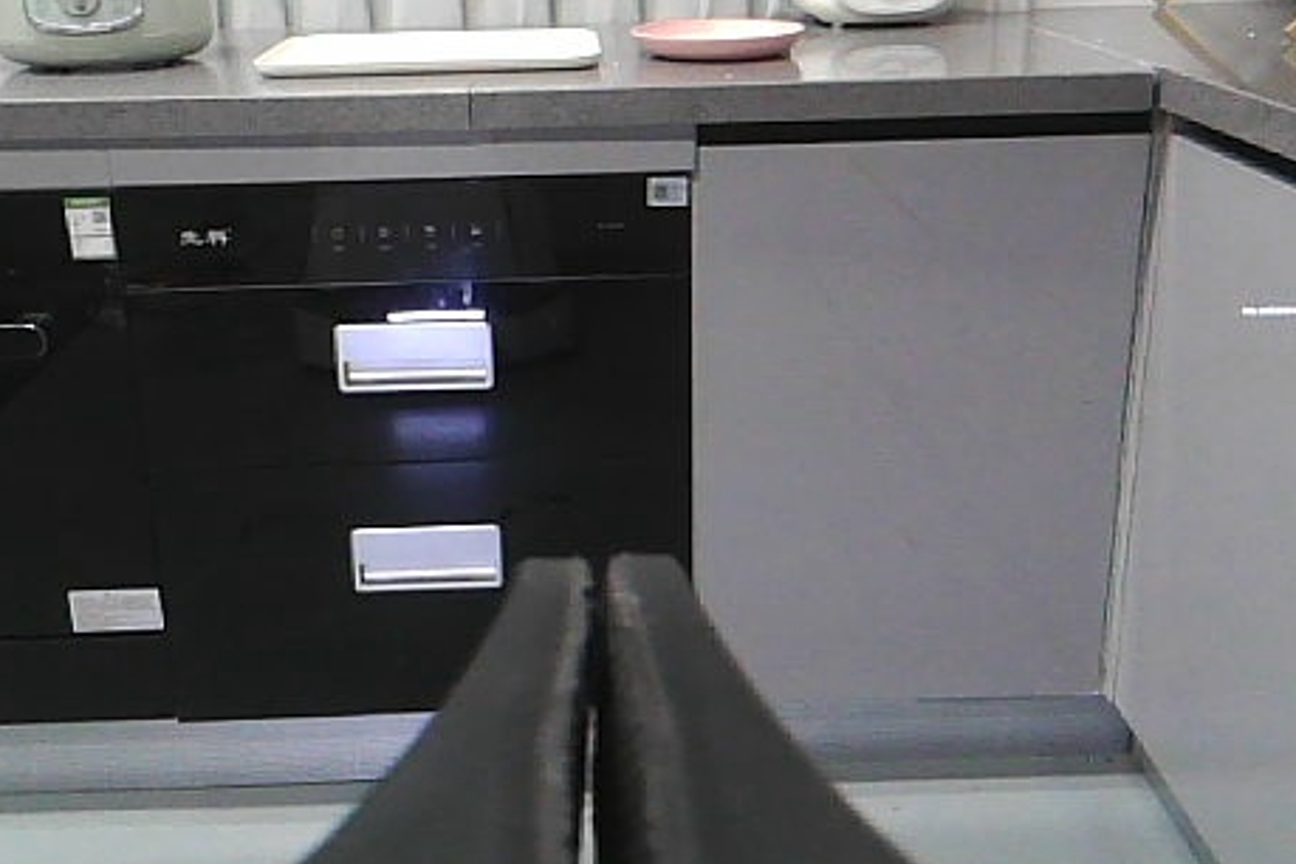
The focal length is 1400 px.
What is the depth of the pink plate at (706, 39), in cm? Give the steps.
Real size ≈ 17.6 cm
Endpoints: (636, 37), (791, 42)
Size in pixels = √((791 − 636)² + (42 − 37)²) = 155 px
Depth = focal length × real size ÷ size in pixels = 1400 × 17.6 ÷ 155 = 159.0 cm
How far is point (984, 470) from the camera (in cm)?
150.3
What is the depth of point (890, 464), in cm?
152.1
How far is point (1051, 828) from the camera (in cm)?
154.6
